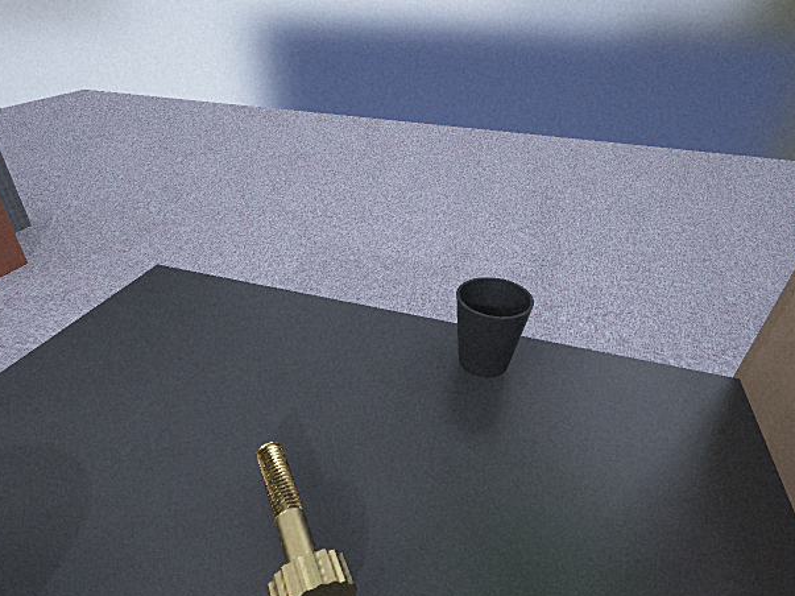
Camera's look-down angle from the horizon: 33°
